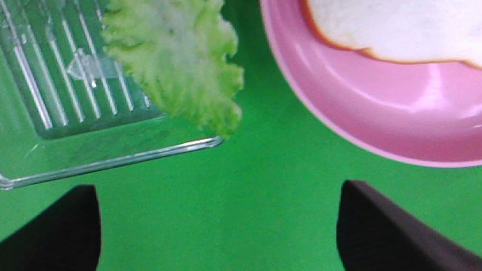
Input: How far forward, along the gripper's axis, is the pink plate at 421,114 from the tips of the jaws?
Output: About 13.1 centimeters.
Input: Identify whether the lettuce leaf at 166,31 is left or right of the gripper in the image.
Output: Left.
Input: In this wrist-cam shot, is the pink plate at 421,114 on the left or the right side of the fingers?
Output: Right.
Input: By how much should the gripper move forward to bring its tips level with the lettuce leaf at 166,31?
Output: About 12.9 centimeters.
